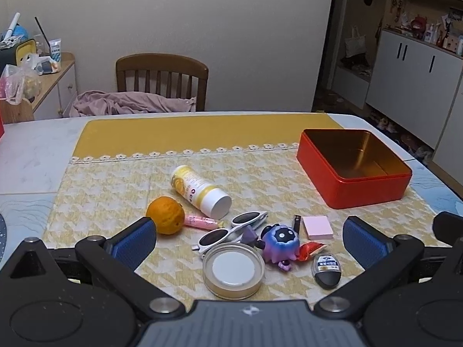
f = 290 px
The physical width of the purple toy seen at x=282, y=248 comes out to 5.4 centimeters.
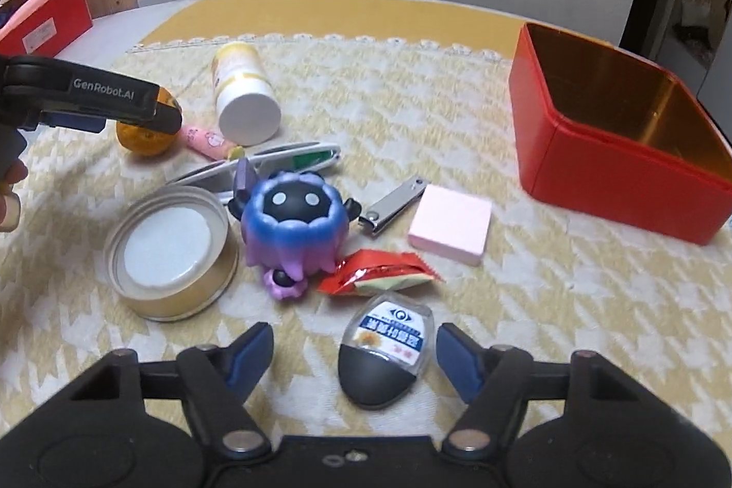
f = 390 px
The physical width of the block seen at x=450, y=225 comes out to 4.2 centimeters.
